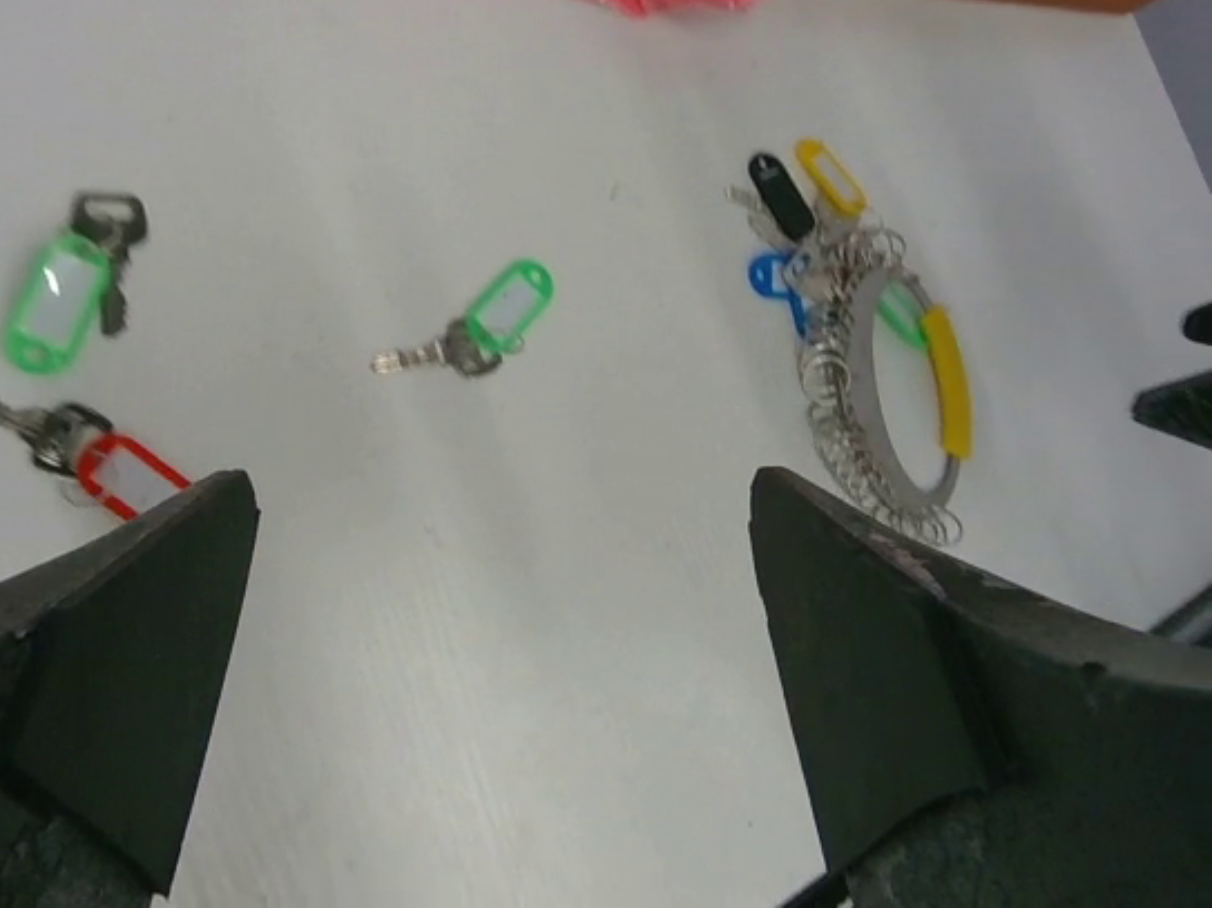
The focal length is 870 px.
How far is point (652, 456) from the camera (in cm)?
37.2
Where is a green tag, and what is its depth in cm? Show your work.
Location: (47, 326)
Edges: (27, 368), (91, 241)
Size in pixels = sqrt((91 - 27)^2 + (368 - 241)^2) = 142 px
Physical size: about 4.7 cm
Distance from the camera = focal length * physical size / size in pixels = 870 * 4.7 / 142 = 28.8 cm
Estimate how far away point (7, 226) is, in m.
0.29
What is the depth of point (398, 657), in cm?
30.8
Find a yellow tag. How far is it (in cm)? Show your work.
Location: (838, 184)
Edges: (800, 141), (859, 213)
Size in pixels = sqrt((859 - 800)^2 + (213 - 141)^2) = 93 px
Physical size: about 4.9 cm
Distance from the camera = focal length * physical size / size in pixels = 870 * 4.9 / 93 = 45.8 cm
